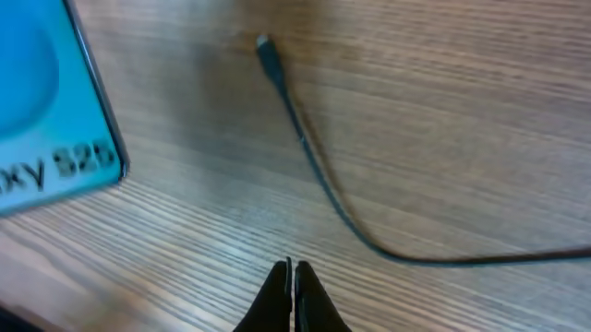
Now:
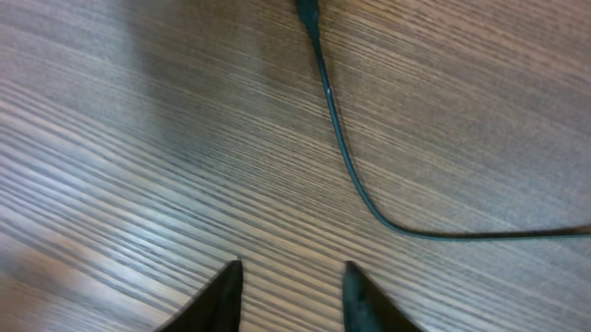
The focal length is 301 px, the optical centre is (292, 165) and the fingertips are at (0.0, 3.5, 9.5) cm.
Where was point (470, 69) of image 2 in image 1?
[437, 95]
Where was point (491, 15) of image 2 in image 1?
[448, 39]
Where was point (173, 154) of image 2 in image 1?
[214, 211]
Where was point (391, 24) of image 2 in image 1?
[351, 67]
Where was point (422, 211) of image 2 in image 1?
[415, 239]
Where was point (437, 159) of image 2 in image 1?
[420, 187]
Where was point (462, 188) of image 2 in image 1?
[453, 213]
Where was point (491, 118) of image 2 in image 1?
[471, 139]
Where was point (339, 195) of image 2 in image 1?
[333, 228]
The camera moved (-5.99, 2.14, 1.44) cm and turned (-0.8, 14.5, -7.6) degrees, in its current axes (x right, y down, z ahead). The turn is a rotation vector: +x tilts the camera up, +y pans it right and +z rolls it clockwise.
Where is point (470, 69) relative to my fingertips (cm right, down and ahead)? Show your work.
Same point in image 1: (437, 95)
Lens distortion: small
Without the rotation = (437, 95) rotated by (0.8, -14.5, 7.6) degrees = (360, 110)
Parallax in x = 360 − 470 = -110 px
Pixels from centre = 360 − 292 = 68 px
Depth = (focal length × move right − pixels from centre × move ahead) / parallax = (301 × (-5.99) − 68 × 1.44) / (-110) = (-1802.99 − 97.92) / (-110) = -1900.91 / (-110) = 17.3 cm
Right of the camera ≈ 10.4 cm
Down from the camera ≈ -5.6 cm
From the fingertips = (right, down, depth) − fingertips = (10.4, -5.6, 17.3) − (0.0, 3.5, 9.5) = (10.4, -9.1, 7.8) cm
Is that point where the fingertips would close? no
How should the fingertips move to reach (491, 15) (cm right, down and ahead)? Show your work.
Same point in image 1: (448, 39)
Lens distortion: small
Without the rotation = (448, 39) rotated by (0.8, -14.5, 7.6) degrees = (375, 61)
Parallax in x = 375 − 491 = -116 px
Pixels from centre = 375 − 292 = 83 px
Depth = (focal length × move right − pixels from centre × move ahead) / parallax = (301 × (-5.99) − 83 × 1.44) / (-116) = (-1802.99 − 119.52) / (-116) = -1922.51 / (-116) = 16.6 cm
Right of the camera ≈ 11.1 cm
Down from the camera ≈ -8.4 cm
From the fingertips = (right, down, depth) − fingertips = (11.1, -8.4, 16.6) − (0.0, 3.5, 9.5) = (11.1, -11.9, 7.1) cm
Is that point where the fingertips would close? no
